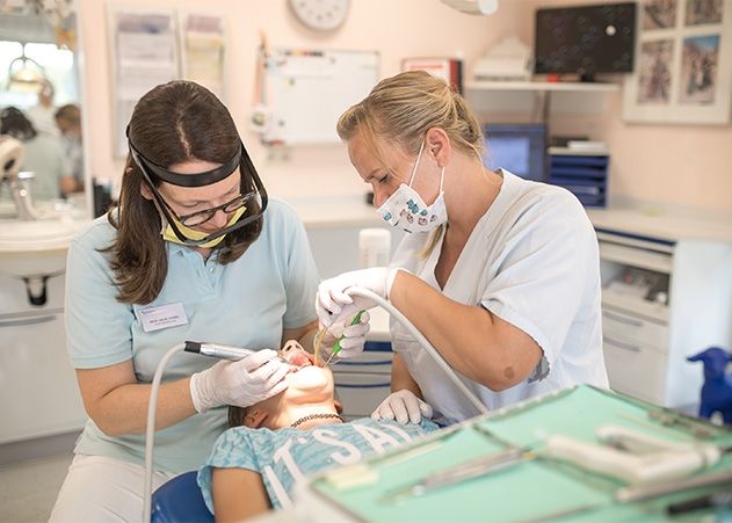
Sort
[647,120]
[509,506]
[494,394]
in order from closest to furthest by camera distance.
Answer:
[509,506]
[494,394]
[647,120]

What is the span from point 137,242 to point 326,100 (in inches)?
98.3

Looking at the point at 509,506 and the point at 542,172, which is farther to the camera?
the point at 542,172

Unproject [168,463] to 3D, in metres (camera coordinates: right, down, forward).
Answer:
(-0.43, 0.45, 1.63)

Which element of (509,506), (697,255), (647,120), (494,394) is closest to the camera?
(509,506)

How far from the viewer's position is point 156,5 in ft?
11.3

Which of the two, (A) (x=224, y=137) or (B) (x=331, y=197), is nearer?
(A) (x=224, y=137)

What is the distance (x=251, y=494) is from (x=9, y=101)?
246 cm

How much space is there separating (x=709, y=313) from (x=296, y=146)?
218cm

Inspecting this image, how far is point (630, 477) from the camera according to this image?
753 millimetres

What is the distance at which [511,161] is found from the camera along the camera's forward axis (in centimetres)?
423

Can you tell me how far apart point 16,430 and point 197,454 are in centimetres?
175

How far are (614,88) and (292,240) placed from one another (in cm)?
288

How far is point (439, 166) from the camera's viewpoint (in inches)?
59.8

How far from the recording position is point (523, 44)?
14.4 ft

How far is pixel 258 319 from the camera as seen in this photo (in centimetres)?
173

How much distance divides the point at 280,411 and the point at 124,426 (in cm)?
33

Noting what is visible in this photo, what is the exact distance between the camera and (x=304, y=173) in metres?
3.97

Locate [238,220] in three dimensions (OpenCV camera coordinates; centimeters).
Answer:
(-28, -9, 165)

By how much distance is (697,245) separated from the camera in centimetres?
323

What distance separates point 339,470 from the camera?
79 cm

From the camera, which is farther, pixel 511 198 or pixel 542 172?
pixel 542 172

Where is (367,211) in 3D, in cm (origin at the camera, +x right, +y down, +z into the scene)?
(1, -26, 381)
